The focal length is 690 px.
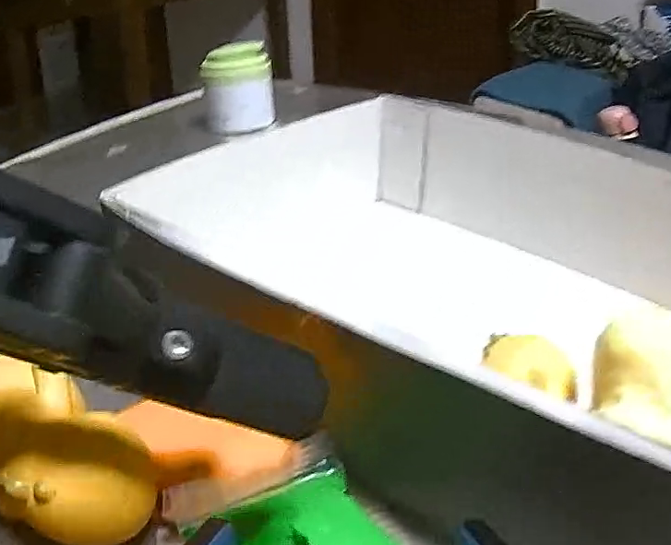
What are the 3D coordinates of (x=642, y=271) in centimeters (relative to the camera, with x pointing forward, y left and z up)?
(31.9, -15.2, 0.4)

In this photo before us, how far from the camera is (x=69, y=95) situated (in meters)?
3.752

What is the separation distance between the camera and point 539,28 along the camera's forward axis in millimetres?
1494

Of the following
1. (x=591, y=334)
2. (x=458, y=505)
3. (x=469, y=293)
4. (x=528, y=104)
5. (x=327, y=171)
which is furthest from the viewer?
(x=528, y=104)

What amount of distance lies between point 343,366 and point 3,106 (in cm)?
420.0

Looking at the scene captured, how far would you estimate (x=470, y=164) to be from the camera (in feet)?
1.212

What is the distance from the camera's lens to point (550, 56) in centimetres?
148.8

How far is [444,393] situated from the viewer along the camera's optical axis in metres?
0.174

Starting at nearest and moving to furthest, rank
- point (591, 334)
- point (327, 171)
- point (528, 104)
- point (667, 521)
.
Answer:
point (667, 521), point (591, 334), point (327, 171), point (528, 104)

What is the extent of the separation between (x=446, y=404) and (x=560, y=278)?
0.629 ft

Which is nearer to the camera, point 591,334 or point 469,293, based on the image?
point 591,334

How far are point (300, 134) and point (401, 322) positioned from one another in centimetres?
11.8

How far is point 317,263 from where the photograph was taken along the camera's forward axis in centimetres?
35.9

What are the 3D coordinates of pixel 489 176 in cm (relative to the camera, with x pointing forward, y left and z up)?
(36.4, -8.3, 5.3)

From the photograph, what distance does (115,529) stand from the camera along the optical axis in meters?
0.186

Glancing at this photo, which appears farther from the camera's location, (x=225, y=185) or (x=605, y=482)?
(x=225, y=185)

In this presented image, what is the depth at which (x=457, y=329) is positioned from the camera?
0.301 meters

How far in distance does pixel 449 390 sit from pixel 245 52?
0.485 m

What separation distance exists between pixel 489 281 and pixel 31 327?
28.2 centimetres

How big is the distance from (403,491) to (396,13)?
8.185 ft

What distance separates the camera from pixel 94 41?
3.535m

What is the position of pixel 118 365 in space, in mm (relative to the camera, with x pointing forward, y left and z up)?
(111, 36, -15)

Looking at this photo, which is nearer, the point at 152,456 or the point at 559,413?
the point at 559,413
